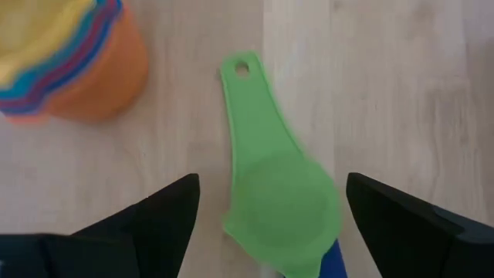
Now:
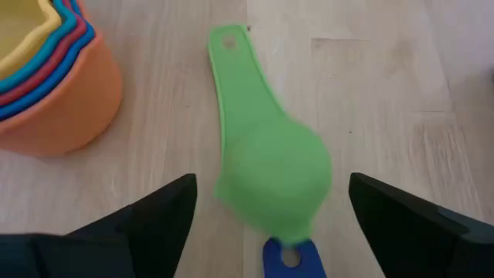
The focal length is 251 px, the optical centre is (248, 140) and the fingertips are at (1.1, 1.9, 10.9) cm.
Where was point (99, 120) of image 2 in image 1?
[130, 86]
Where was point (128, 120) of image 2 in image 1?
[154, 86]
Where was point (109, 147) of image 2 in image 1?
[139, 112]
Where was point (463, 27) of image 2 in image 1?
out of view
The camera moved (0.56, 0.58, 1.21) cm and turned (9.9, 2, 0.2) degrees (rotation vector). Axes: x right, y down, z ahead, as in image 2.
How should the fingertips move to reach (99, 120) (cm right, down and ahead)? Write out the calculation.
In image 1: (130, 86)
Lens distortion: small
Without the rotation = (130, 86) rotated by (-9.9, -2, -0.2) degrees = (122, 130)
Shift in x = 122 - 99 = 23 px
Pixels from centre = 122 - 248 = -126 px
Depth = (focal length × move right - pixels from centre × move ahead) / shift = (251 × 0.56 - (-126) × 1.21) / 23 = (140.56 - (-152.46)) / 23 = 293.02 / 23 = 12.7 cm
Right of the camera = (x - centre x) × depth / focal length = (99 - 248) × 12.7 / 251 = -7.5 cm
Down from the camera = (y - centre y) × depth / focal length = (120 - 140) × 12.7 / 251 = -1.0 cm
From the fingertips = (right, down, depth) - fingertips = (-7.5, -1.0, 12.7) - (1.1, 1.9, 10.9) = (-8.6, -2.9, 1.8) cm
Between the fingers? no
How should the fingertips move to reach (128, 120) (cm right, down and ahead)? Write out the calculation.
In image 1: (154, 86)
Lens distortion: small
Without the rotation = (154, 86) rotated by (-9.9, -2, -0.2) degrees = (146, 130)
Shift in x = 146 - 128 = 18 px
Pixels from centre = 146 - 248 = -102 px
Depth = (focal length × move right - pixels from centre × move ahead) / shift = (251 × 0.56 - (-102) × 1.21) / 18 = (140.56 - (-123.42)) / 18 = 263.98 / 18 = 14.7 cm
Right of the camera = (x - centre x) × depth / focal length = (128 - 248) × 14.7 / 251 = -7.0 cm
Down from the camera = (y - centre y) × depth / focal length = (120 - 140) × 14.7 / 251 = -1.2 cm
From the fingertips = (right, down, depth) - fingertips = (-7.0, -1.2, 14.7) - (1.1, 1.9, 10.9) = (-8.1, -3.1, 3.8) cm
Between the fingers? no
